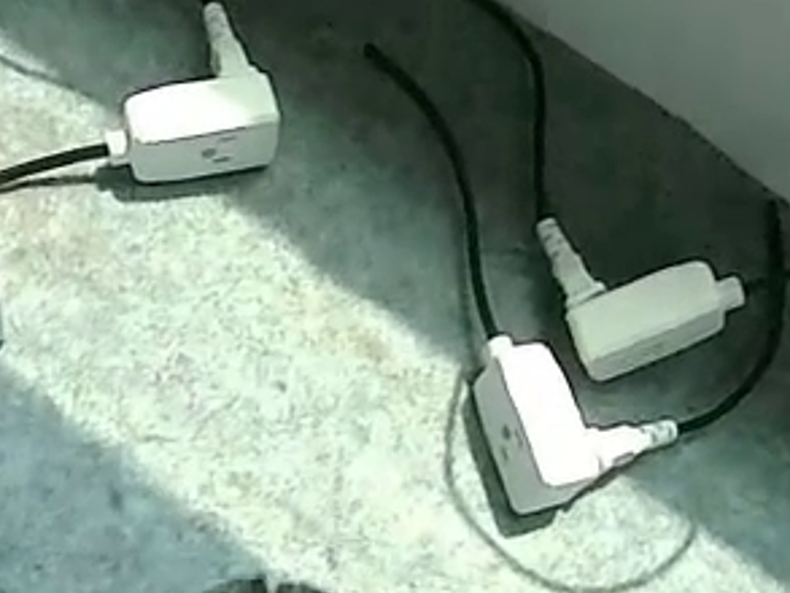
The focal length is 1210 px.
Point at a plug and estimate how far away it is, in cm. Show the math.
Location: (551, 456)
Edge pixels: (523, 343), (598, 474)
Size in the image = √((598 - 523)² + (474 - 343)²) = 151 px
Physical size ≈ 4.9 cm
Distance = focal length × physical size / size in the image = 1210 × 4.9 / 151 = 39.3 cm
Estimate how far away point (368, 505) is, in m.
0.39
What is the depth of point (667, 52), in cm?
46.2
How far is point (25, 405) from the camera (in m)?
0.38
